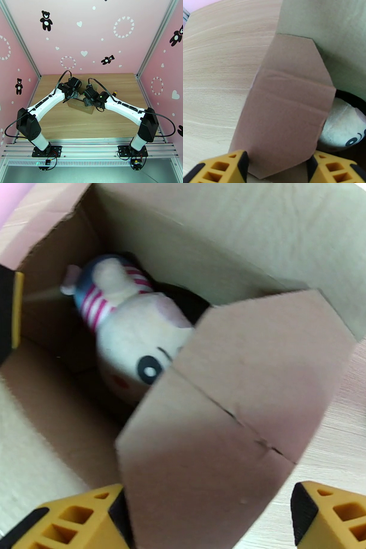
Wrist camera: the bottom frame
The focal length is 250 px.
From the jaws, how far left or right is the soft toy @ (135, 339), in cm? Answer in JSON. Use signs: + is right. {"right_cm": -5.1}
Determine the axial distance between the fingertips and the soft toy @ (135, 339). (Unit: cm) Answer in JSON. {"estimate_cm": 9.5}
